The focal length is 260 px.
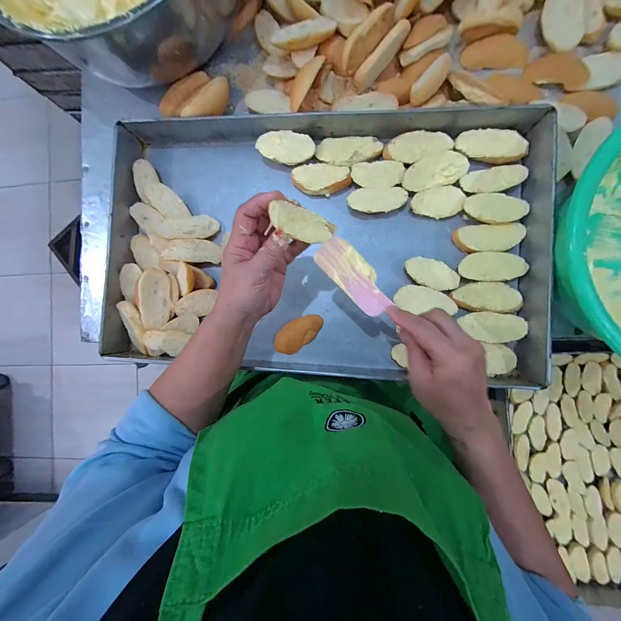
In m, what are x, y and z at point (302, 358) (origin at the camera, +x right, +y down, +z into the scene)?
(-0.012, 0.073, 0.405)

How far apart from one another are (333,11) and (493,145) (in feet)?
0.98

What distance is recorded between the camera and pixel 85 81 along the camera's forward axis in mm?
452

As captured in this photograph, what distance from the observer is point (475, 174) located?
0.37 meters

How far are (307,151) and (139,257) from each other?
0.32m

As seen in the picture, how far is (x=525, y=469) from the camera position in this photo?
708mm

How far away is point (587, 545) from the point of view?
68.6 centimetres

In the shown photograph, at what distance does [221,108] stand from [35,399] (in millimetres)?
1635

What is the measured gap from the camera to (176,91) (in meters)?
0.41

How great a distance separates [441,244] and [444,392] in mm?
242

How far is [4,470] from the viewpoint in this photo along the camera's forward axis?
115.3cm

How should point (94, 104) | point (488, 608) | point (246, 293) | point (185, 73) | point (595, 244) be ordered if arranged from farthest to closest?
1. point (94, 104)
2. point (185, 73)
3. point (595, 244)
4. point (246, 293)
5. point (488, 608)

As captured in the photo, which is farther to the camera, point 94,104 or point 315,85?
point 94,104

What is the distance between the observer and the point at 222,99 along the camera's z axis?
40.5 centimetres

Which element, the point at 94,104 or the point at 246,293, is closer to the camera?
the point at 246,293

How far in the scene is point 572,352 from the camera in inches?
26.69

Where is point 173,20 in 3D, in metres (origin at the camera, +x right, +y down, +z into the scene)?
(-0.190, -0.402, 0.364)

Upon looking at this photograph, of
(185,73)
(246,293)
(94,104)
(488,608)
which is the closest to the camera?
(488,608)

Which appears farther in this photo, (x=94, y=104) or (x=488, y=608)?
(x=94, y=104)

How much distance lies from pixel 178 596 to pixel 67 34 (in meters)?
0.54

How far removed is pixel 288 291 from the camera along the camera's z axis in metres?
0.42

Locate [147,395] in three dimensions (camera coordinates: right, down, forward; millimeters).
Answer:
(-175, 92, 283)

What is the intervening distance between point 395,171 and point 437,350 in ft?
0.92
